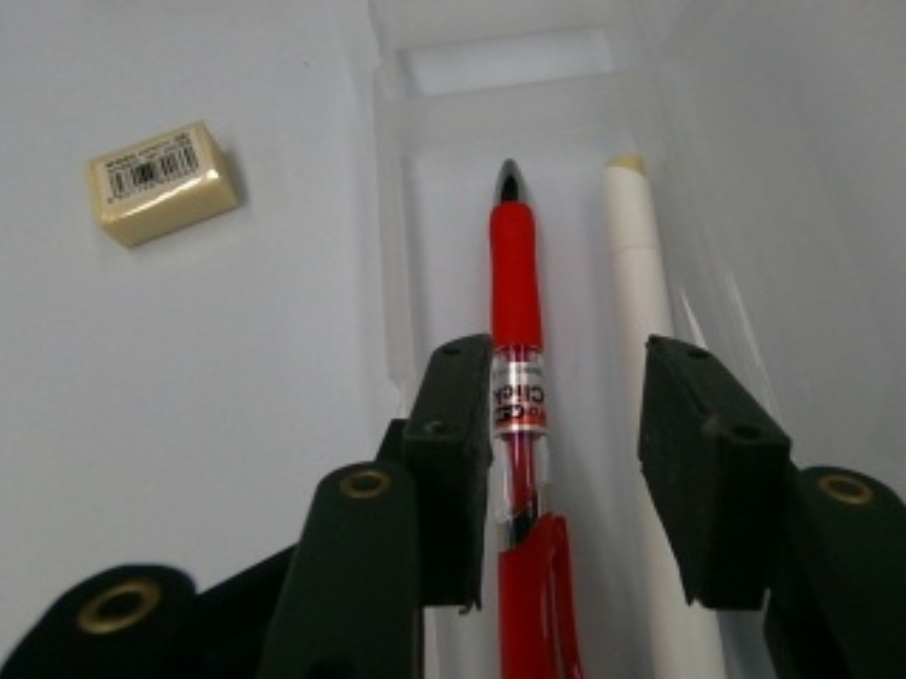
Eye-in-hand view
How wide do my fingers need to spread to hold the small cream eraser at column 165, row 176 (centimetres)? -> Approximately 3.4 centimetres.
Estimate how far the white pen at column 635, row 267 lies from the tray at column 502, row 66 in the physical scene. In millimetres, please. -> About 82 millimetres, straight-line.
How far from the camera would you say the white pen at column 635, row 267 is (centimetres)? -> About 14.7 centimetres.
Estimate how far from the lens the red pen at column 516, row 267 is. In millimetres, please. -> That's 145 millimetres.
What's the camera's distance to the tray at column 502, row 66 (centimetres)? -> I'd say 18.6 centimetres.
